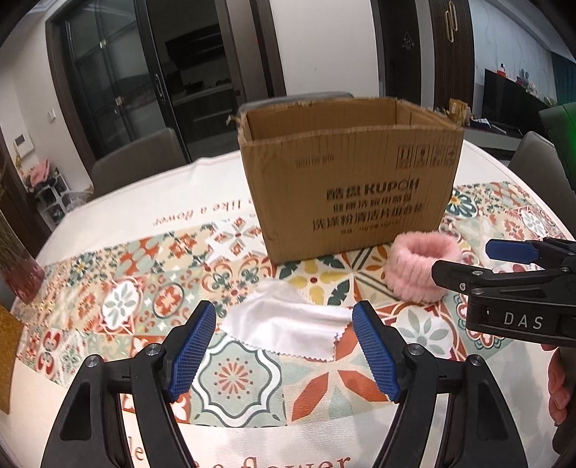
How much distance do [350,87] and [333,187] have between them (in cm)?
132.4

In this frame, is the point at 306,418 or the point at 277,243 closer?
the point at 306,418

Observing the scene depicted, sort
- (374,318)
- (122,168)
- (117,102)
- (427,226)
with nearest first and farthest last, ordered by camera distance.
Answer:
(374,318)
(427,226)
(122,168)
(117,102)

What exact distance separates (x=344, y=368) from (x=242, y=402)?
0.10m

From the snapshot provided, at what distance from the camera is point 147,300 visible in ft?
0.84

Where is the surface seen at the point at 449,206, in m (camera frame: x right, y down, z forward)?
(0.266, -0.049, 0.311)

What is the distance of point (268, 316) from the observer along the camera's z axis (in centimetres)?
21.5

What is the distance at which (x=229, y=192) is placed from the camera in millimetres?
422

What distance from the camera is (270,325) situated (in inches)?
8.30

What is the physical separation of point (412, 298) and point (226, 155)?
54.7cm

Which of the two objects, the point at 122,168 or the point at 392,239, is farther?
the point at 122,168

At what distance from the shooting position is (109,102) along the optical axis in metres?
1.04

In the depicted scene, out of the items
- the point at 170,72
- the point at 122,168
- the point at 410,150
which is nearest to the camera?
the point at 410,150

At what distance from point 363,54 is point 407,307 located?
1.44m

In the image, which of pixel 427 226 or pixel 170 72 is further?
pixel 170 72

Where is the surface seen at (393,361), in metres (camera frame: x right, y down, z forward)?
(0.039, 0.046, 0.068)

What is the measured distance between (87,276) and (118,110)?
1466 millimetres

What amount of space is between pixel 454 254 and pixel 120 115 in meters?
1.84

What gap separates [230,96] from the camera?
2.71m

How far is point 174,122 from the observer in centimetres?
125.8

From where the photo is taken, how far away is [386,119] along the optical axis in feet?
0.98

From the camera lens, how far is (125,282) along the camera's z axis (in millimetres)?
284

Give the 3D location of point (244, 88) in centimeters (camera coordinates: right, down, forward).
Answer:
(-28.9, -99.1, 132.0)
